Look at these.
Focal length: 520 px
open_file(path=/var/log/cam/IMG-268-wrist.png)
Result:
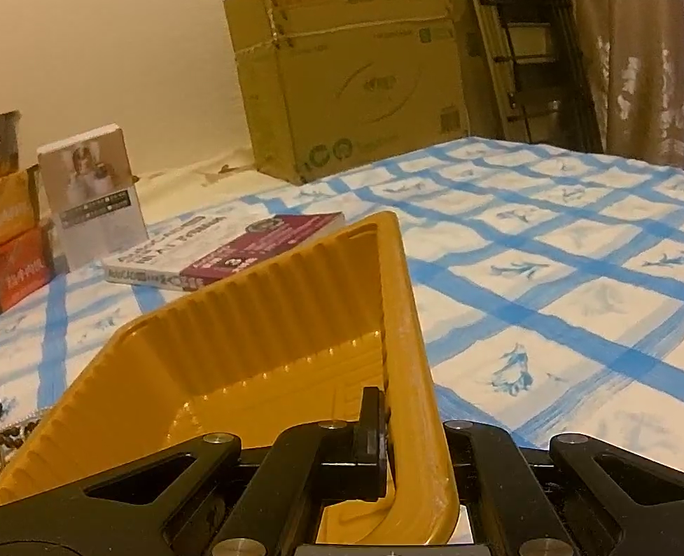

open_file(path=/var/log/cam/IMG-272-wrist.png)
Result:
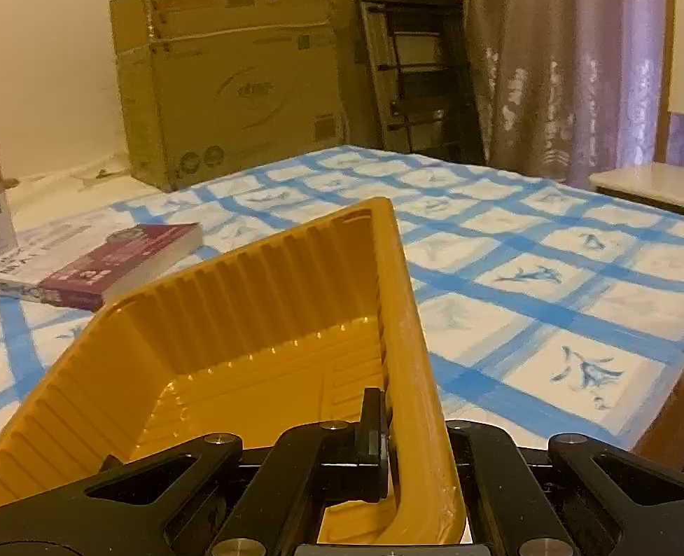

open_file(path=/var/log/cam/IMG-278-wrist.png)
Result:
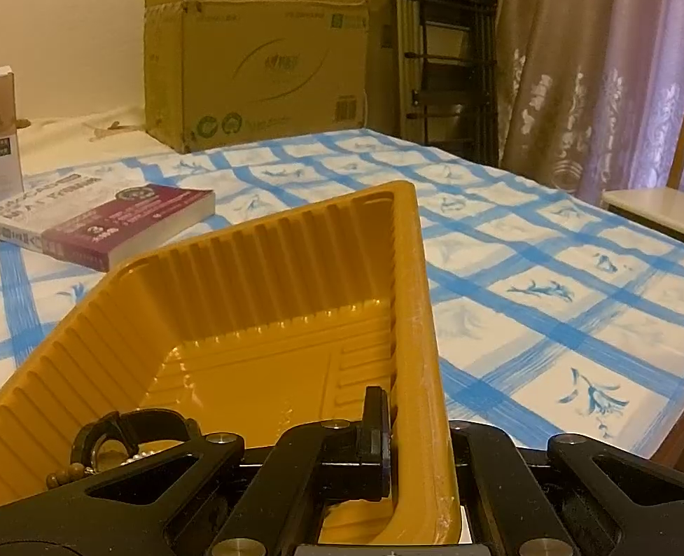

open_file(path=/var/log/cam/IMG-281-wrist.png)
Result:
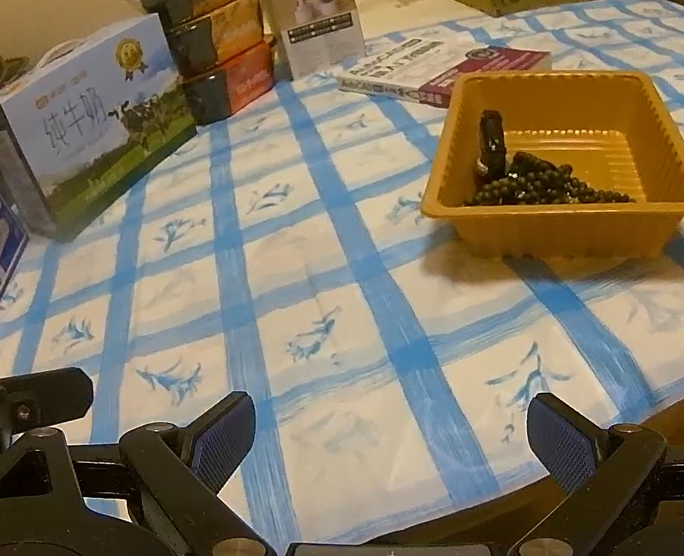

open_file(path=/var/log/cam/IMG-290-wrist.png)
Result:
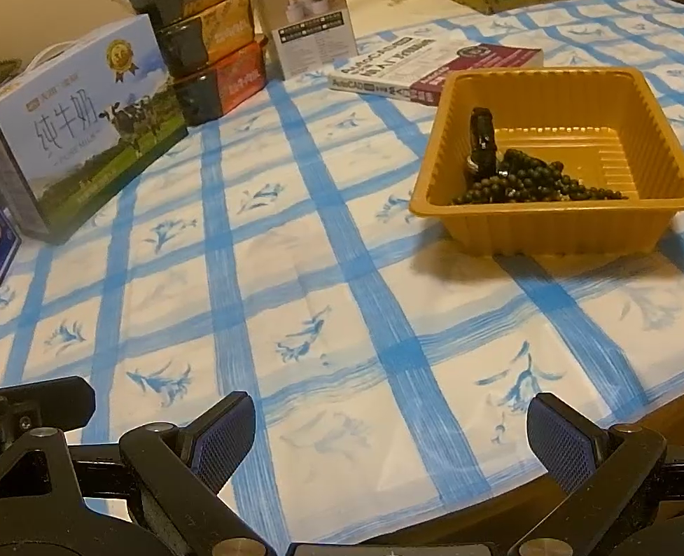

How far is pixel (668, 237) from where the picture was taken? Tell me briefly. Looks like 35.6cm.
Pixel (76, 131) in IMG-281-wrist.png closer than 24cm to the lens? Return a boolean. false
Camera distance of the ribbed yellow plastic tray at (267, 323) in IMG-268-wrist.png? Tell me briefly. Estimated at 30.5cm.
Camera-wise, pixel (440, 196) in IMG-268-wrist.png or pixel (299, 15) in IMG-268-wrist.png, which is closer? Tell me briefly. Going with pixel (440, 196) in IMG-268-wrist.png.
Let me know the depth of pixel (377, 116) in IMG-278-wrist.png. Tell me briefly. Approximately 151.5cm.
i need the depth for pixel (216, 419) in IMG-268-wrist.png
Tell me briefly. About 28.5cm from the camera.
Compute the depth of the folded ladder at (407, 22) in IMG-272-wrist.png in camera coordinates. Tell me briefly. 155.4cm or so.
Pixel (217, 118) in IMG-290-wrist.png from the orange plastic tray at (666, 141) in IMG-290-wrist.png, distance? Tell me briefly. 63.3cm
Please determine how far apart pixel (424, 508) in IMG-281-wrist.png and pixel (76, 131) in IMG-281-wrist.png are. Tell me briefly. Around 57.2cm.
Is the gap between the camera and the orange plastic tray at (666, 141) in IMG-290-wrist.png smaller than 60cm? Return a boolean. true
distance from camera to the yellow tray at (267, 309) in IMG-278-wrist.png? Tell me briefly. 33.4cm.
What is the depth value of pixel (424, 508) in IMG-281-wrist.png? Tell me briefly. I'd estimate 26.3cm.
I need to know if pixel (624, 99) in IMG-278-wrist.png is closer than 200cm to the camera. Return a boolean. true
